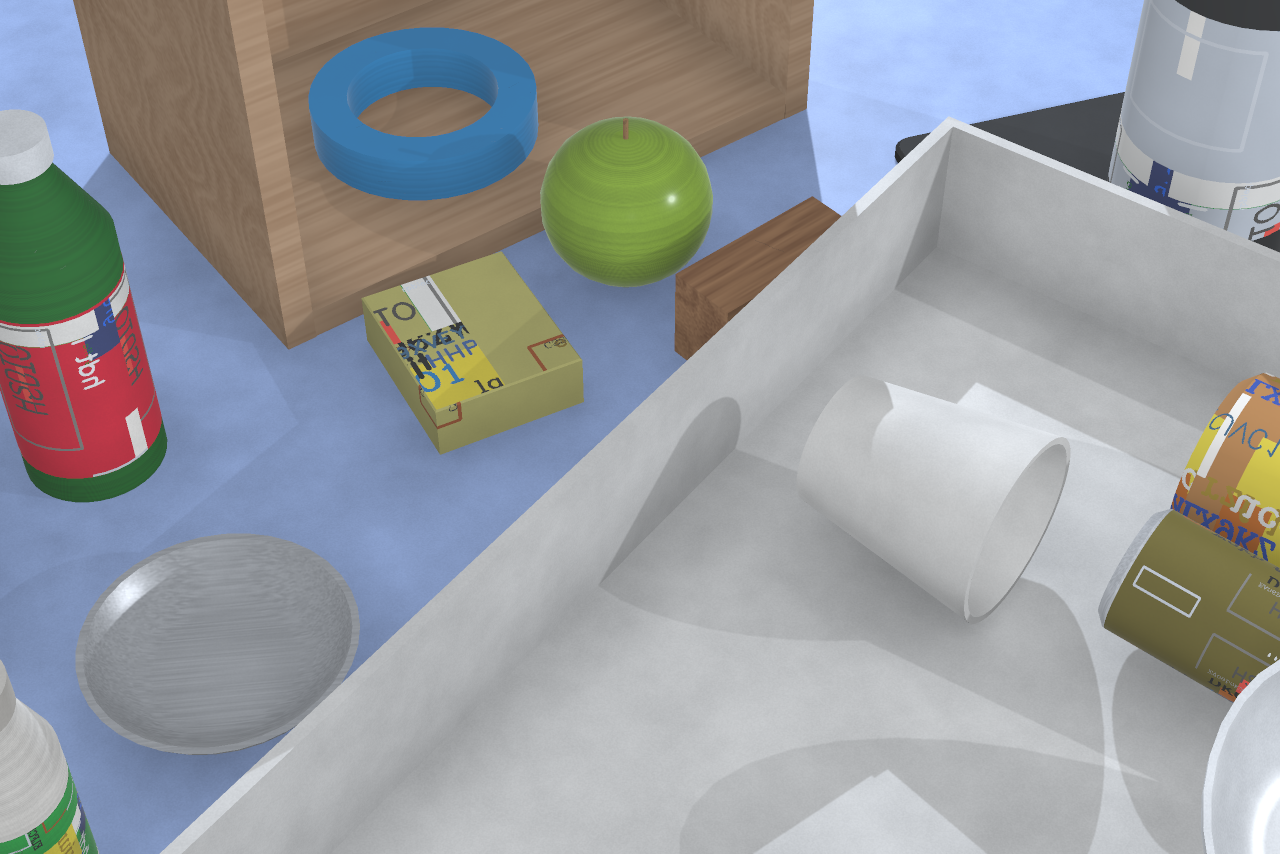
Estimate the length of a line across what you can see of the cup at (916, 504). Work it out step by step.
Physical size ≈ 6.8 cm
Opposite edges: (888, 562), (965, 407)
Size in the image = sqrt((965 - 888)^2 + (562 - 407)^2) = 173 px
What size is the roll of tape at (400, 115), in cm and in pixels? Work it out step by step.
Physical size ≈ 11.1 cm
Opposite edges: (312, 123), (536, 103)
Size in the image = sqrt((536 - 312)^2 + (123 - 103)^2) = 225 px
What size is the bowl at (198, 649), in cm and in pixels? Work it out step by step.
Physical size ≈ 10.9 cm
Opposite edges: (79, 685), (355, 603)
Size in the image = sqrt((355 - 79)^2 + (685 - 603)^2) = 288 px
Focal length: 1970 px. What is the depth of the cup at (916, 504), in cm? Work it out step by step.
Distance = focal length * physical size / size in the image = 1970 * 6.8 / 173 = 77.4 cm
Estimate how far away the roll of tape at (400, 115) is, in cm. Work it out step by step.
Distance = focal length * physical size / size in the image = 1970 * 11.1 / 225 = 97.2 cm
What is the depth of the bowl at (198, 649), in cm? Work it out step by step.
Distance = focal length * physical size / size in the image = 1970 * 10.9 / 288 = 74.6 cm
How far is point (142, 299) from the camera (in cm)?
94.0
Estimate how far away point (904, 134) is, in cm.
103.0
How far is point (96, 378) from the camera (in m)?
0.80
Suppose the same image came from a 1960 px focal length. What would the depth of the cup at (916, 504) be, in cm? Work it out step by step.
Distance = focal length * physical size / size in the image = 1960 * 6.8 / 173 = 77.0 cm
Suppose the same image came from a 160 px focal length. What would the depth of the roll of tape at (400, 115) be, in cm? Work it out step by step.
Distance = focal length * physical size / size in the image = 160 * 11.1 / 225 = 7.9 cm
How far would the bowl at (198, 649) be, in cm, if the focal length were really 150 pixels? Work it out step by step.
Distance = focal length * physical size / size in the image = 150 * 10.9 / 288 = 5.7 cm
